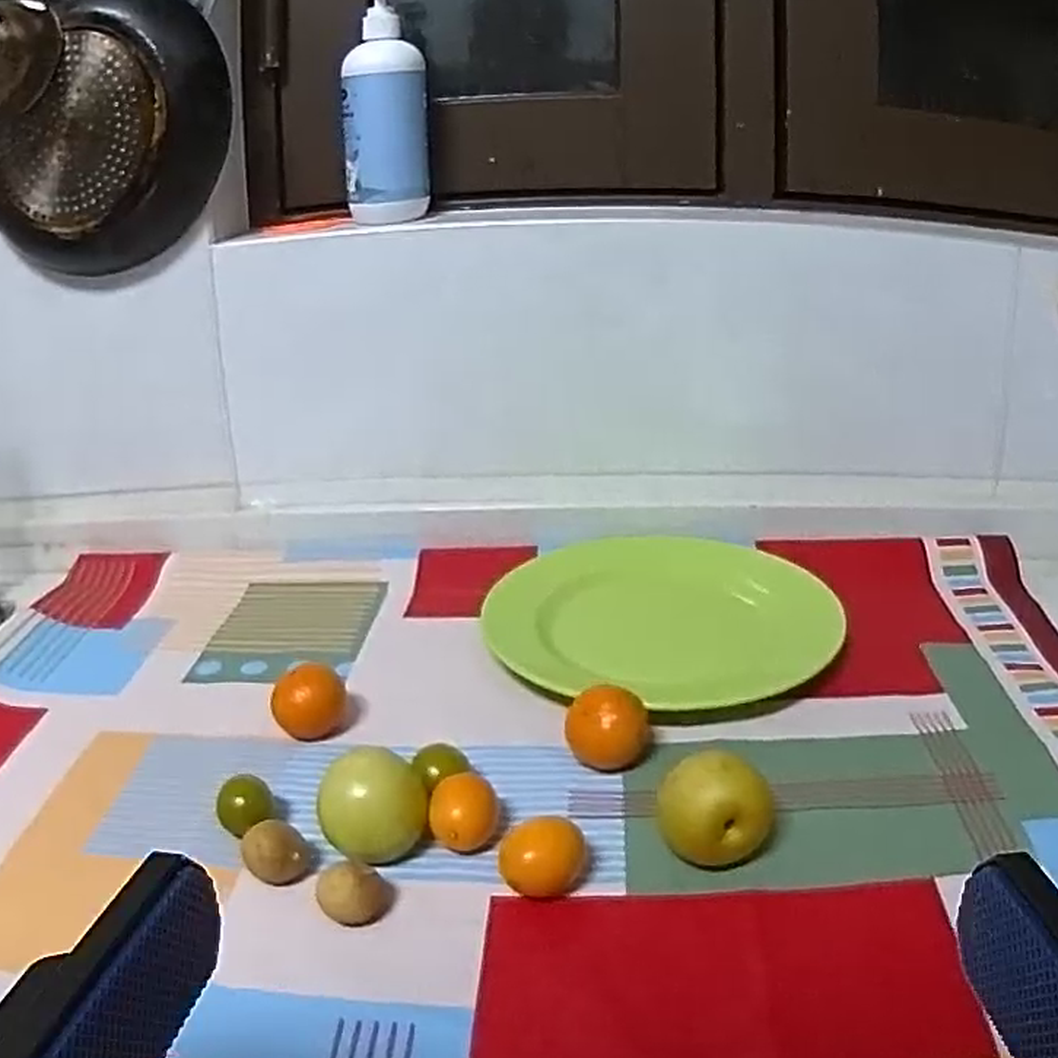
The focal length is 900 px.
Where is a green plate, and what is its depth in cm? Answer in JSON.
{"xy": [677, 622], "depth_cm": 55.9}
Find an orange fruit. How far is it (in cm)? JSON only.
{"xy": [540, 852], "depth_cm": 34.4}
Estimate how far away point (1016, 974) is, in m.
0.090
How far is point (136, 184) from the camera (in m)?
0.509
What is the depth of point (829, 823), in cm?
38.9
